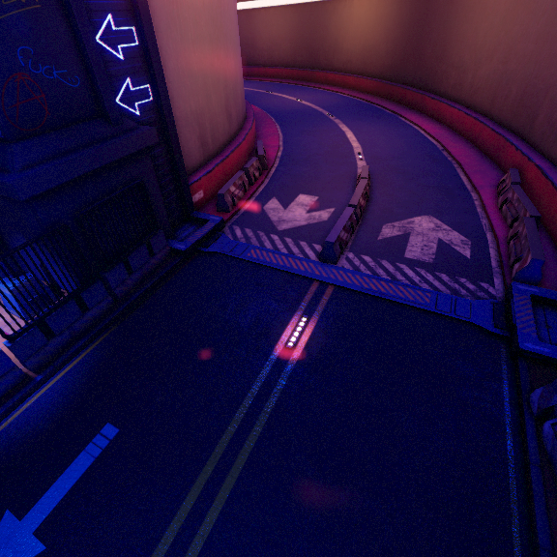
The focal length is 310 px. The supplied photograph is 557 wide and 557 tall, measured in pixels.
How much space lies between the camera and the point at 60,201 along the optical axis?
767cm

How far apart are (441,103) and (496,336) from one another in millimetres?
20261

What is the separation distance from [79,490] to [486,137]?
21932mm

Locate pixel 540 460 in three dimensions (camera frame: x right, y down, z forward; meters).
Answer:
(4.60, 3.20, 5.76)

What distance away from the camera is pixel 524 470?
5.82 meters

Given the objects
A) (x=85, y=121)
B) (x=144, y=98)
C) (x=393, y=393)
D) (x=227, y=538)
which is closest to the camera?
(x=227, y=538)

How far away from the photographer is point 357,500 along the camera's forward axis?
5.52 metres

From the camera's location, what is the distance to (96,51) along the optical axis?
759 centimetres

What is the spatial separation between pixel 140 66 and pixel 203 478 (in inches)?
434

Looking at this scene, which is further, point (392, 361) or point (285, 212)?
point (285, 212)

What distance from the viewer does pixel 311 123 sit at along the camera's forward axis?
24.0 meters

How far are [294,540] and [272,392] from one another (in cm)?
257

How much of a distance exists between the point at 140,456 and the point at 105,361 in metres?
2.78

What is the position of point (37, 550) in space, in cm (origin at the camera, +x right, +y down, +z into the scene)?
(-395, 444, 505)

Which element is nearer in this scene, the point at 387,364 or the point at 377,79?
the point at 387,364

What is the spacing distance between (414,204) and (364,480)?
11.1m

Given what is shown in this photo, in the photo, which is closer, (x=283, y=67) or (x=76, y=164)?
(x=76, y=164)

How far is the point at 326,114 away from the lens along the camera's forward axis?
2585 cm

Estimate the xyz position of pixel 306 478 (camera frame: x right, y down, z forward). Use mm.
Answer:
(487, 3620, 5781)

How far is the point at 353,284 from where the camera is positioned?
956 centimetres

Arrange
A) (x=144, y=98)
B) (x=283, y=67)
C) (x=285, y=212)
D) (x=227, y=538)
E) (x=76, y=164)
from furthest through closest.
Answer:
(x=283, y=67)
(x=285, y=212)
(x=144, y=98)
(x=76, y=164)
(x=227, y=538)

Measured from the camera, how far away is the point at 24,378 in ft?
23.8

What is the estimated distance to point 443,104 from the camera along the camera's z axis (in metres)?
21.5
